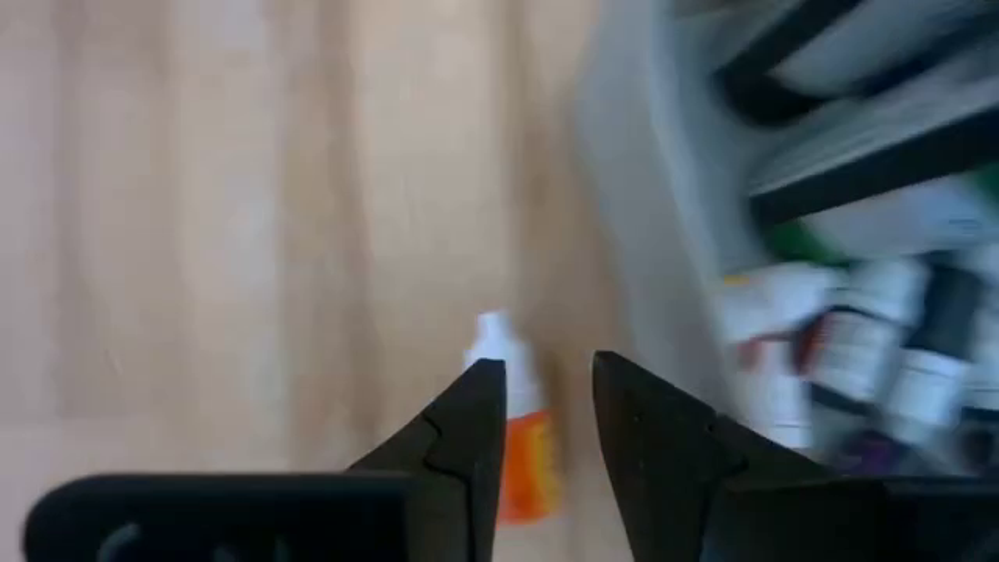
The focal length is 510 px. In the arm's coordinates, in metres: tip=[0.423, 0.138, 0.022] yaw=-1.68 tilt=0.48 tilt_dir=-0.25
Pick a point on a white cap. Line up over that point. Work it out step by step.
White cap: pixel (497, 344)
Going straight down, the gripper lands at: (534, 363)
Error right in the picture ≈ -0.011 m
Error up in the picture ≈ 0.005 m
Picture right, in the arm's axes = (cos(yaw), sin(yaw)) = (cos(-1.68), sin(-1.68)) = (-0.109, -0.994)
Picture up, in the arm's axes = (-sin(yaw), cos(yaw)) = (0.994, -0.109)
Move = error right × picture right + error up × picture up = -0.011 × (-0.109, -0.994) + 0.005 × (0.994, -0.109) = (0.006, 0.010) m
New position = tip + move = (0.423, 0.138) + (0.006, 0.010) = (0.429, 0.148) m
Distance to move = √(0.006² + 0.010²) = 0.012 m
Lined up to begin with (within 0.02 m)? 0.012 < 0.02, so yes
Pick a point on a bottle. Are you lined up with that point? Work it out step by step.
Bottle: pixel (533, 486)
Going straight down, the gripper lands at: (534, 363)
Error right in the picture ≈ -0.001 m
Error up in the picture ≈ -0.030 m
Picture right, in the arm's axes = (cos(yaw), sin(yaw)) = (cos(-1.68), sin(-1.68)) = (-0.109, -0.994)
Picture up, in the arm's axes = (-sin(yaw), cos(yaw)) = (0.994, -0.109)
Move = error right × picture right + error up × picture up = -0.001 × (-0.109, -0.994) + (-0.030) × (0.994, -0.109) = (-0.030, 0.004) m
New position = tip + move = (0.423, 0.138) + (-0.030, 0.004) = (0.393, 0.142) m
Distance to move = √((-0.030)² + 0.004²) = 0.030 m
Lined up (within 0.02 m)? 0.030 ≥ 0.02, so no
